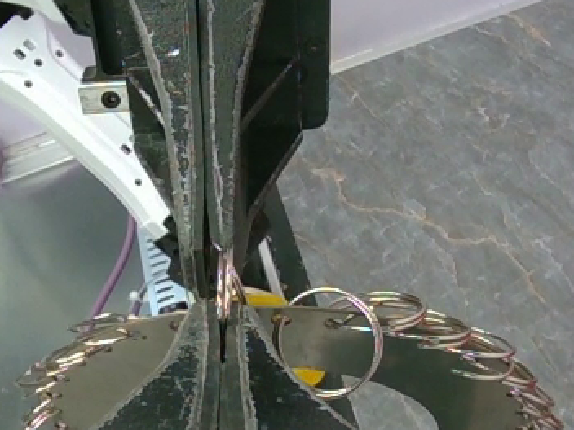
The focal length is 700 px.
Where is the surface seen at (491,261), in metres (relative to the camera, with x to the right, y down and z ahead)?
(0.182, 0.042, 0.643)

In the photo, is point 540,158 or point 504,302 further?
point 540,158

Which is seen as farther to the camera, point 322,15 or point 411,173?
point 411,173

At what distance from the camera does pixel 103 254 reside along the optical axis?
2.396 ft

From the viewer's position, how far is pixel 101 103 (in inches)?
8.66

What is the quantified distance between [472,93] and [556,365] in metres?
0.313

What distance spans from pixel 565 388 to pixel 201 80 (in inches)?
19.60

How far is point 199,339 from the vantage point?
0.393ft

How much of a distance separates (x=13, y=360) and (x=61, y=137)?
27.0 centimetres

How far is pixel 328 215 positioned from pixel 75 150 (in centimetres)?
27.2

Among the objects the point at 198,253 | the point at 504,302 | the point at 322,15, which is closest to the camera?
the point at 198,253

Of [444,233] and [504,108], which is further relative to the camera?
[504,108]

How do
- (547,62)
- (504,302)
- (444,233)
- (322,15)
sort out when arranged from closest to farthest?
(322,15), (504,302), (444,233), (547,62)

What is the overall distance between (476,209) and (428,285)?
9.5cm

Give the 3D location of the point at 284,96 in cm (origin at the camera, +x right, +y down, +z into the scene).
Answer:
(-0.1, -3.4, 20.6)

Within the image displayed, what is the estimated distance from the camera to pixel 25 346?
0.681 m

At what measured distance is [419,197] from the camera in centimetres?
69.8

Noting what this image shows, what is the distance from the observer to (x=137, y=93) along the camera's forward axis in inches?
8.01

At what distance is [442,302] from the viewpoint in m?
0.629

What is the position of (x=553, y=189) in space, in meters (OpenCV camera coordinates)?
(0.247, -0.023, 0.675)

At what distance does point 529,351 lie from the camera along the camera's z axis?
58.8 cm

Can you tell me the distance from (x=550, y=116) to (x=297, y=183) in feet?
0.855

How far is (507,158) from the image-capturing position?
705mm
